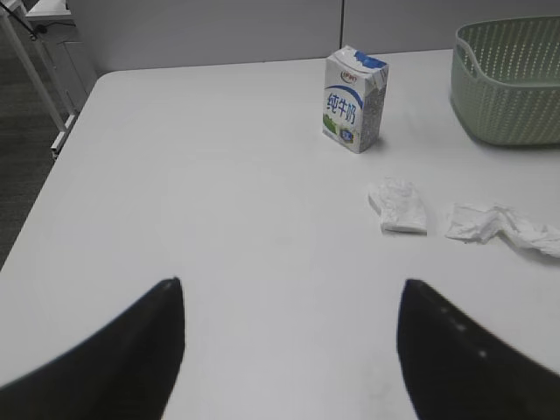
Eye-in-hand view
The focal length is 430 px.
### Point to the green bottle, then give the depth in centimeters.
no green bottle visible

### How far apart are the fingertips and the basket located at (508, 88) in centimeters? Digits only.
44.5

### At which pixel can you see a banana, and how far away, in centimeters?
can't see any banana

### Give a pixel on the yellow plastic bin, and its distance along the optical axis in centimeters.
no yellow plastic bin in view

